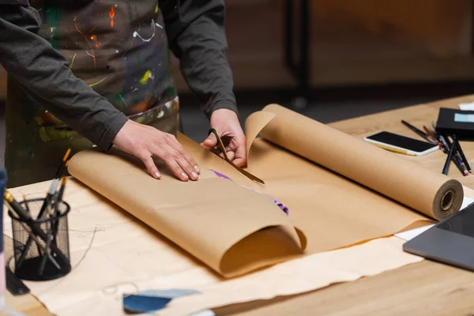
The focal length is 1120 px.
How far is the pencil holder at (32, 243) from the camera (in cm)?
166.4
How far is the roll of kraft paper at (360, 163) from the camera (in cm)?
199.6
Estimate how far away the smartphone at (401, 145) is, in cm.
222.4
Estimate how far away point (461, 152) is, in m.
2.144
